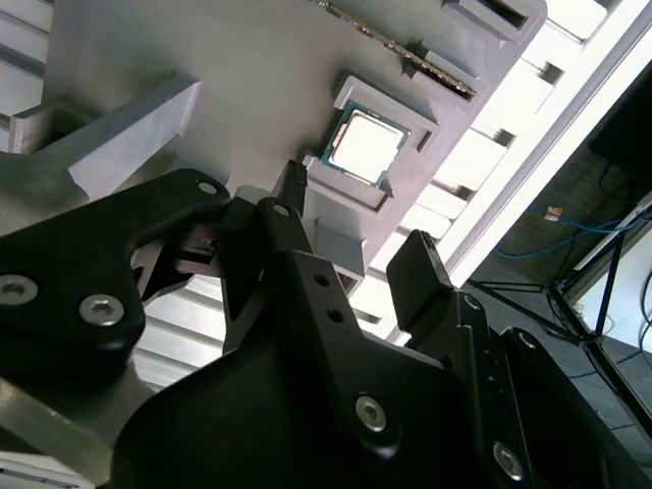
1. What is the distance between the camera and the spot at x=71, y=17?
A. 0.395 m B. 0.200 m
B.
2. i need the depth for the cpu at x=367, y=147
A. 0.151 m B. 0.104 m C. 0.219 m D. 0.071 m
C.
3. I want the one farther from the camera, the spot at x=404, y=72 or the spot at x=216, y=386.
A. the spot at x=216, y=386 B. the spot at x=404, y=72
B.
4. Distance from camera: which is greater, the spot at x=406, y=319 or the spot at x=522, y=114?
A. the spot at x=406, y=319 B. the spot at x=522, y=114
B.
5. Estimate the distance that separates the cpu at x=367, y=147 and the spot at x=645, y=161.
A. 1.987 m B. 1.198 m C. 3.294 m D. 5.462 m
B.
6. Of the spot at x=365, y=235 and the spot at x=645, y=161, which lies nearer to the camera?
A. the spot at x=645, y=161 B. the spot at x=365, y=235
B.
